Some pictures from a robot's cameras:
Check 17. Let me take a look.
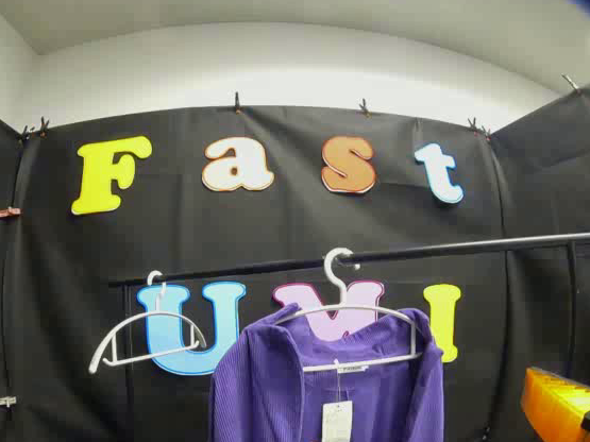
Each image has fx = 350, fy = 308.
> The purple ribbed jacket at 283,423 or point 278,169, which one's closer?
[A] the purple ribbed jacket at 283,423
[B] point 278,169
[A]
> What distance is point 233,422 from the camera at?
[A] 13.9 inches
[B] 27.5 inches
[A]
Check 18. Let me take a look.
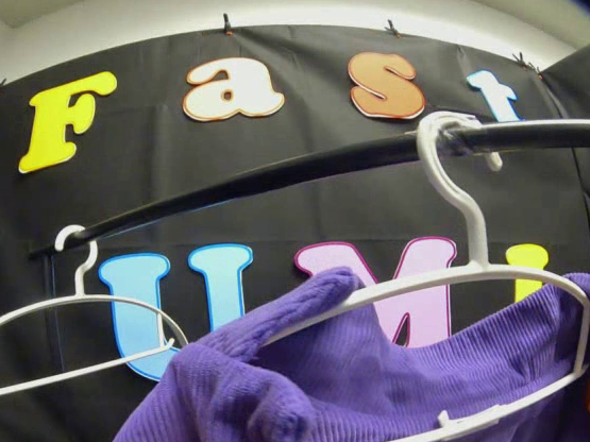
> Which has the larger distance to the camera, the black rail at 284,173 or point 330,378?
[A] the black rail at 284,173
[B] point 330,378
[A]
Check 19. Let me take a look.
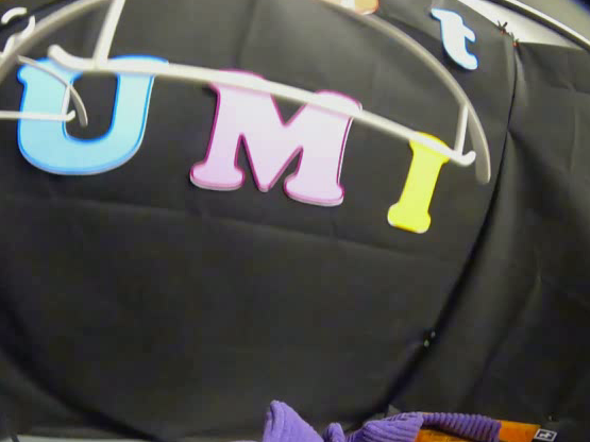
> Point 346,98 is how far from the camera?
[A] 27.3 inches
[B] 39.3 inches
[A]
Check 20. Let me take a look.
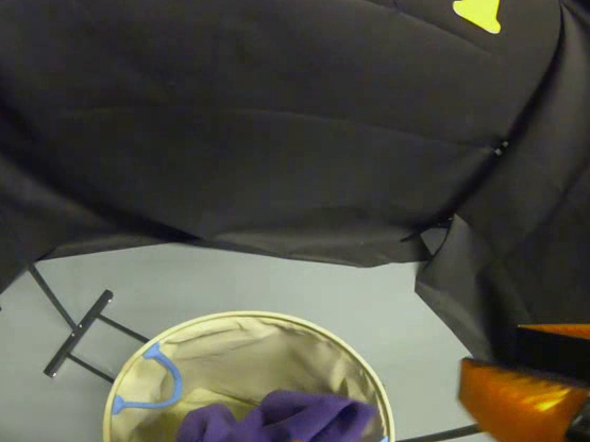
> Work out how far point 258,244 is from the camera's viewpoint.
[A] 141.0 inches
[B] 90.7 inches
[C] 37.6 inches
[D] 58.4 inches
[C]
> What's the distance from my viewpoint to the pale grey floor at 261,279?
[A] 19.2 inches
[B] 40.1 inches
[B]
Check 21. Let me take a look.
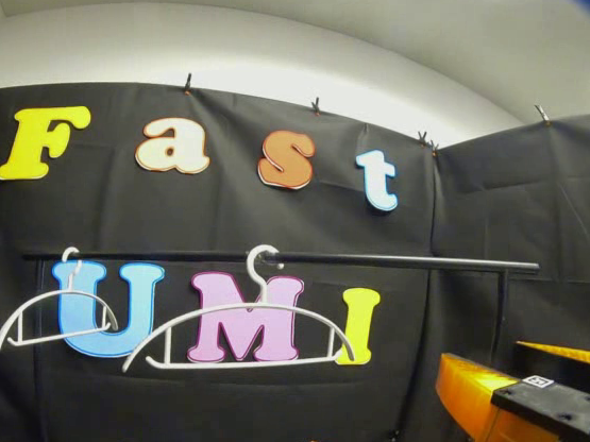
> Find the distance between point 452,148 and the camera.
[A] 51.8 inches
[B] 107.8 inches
[A]
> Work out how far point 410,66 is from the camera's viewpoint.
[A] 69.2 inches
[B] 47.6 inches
[A]
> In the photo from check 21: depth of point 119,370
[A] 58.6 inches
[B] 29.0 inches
[B]
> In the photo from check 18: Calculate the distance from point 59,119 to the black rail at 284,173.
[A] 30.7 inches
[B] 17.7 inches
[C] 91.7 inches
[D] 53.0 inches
[A]
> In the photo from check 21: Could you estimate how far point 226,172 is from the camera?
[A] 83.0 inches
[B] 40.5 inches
[B]
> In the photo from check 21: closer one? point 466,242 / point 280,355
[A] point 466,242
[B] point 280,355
[B]
